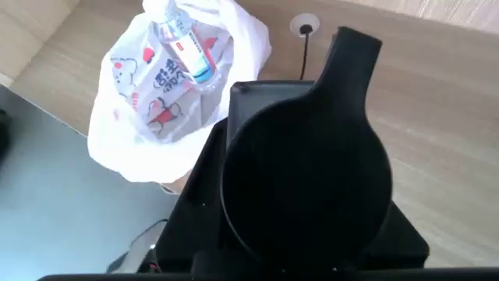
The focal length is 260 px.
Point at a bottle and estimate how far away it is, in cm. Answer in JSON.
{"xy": [172, 20], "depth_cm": 35.1}
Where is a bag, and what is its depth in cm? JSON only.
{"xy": [153, 118], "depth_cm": 49.5}
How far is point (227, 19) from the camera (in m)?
0.426
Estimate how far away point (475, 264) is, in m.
0.326
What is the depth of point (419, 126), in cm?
40.2
